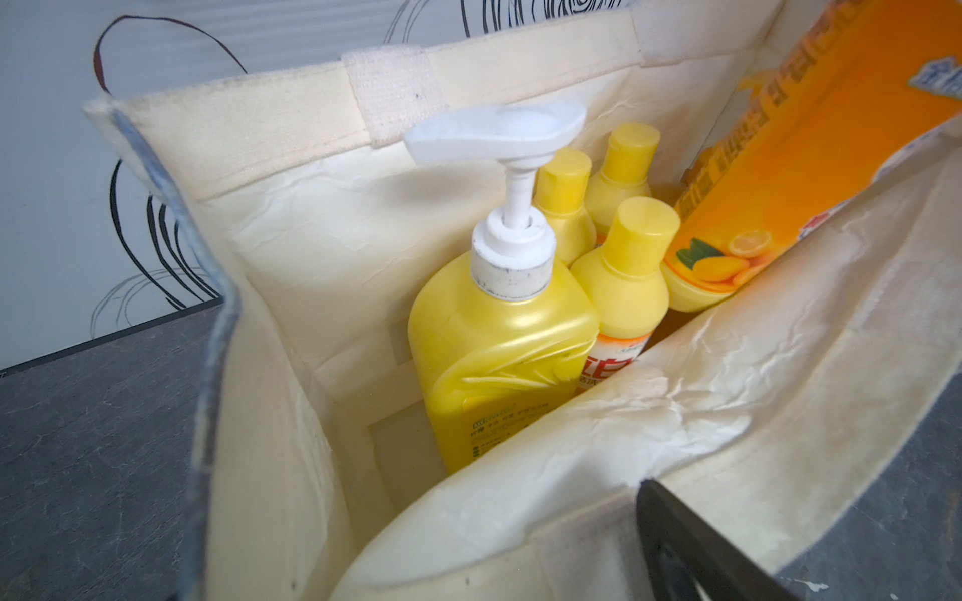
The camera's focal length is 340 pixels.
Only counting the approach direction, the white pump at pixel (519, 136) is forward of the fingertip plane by 5 cm.
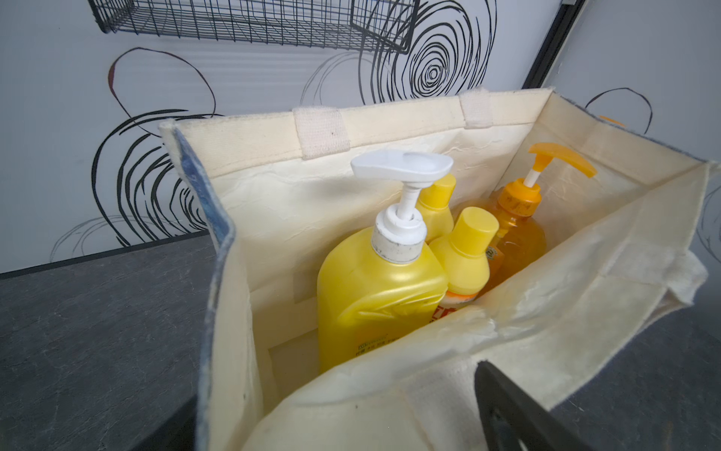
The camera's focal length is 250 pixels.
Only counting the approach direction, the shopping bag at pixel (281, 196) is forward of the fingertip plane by 10 cm.
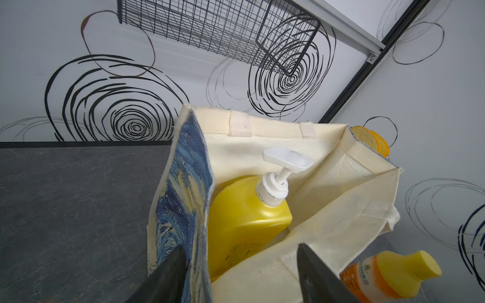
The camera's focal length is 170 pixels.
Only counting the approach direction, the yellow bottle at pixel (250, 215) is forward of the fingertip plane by 8 cm.
